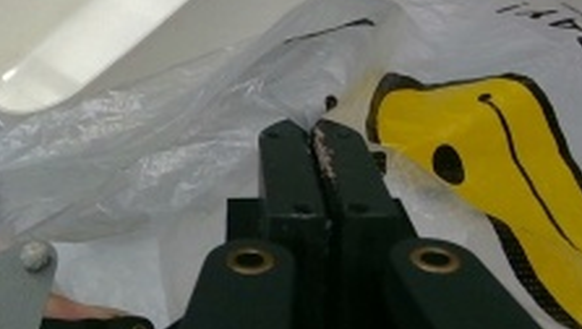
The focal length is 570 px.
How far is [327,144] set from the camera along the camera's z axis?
0.334 feet

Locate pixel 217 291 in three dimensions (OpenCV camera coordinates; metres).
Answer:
(-0.008, 0.014, 0.065)

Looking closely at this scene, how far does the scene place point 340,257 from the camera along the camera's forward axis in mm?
80

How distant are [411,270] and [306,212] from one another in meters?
0.018

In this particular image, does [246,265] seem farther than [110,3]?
No

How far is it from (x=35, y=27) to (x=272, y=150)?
0.417m

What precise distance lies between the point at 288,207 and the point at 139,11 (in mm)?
416

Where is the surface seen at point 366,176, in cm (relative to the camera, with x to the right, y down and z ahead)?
(1.2, 0.2, 9.0)

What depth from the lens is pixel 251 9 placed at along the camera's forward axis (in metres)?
0.359

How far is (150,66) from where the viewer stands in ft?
0.999

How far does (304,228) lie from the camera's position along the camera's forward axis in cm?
8.0

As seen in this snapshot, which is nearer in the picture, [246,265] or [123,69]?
[246,265]

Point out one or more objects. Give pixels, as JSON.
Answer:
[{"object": "bag", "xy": [533, 126]}]

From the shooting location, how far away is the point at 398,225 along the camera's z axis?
0.080m

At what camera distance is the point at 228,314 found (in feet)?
0.203

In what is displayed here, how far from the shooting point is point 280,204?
8.2cm
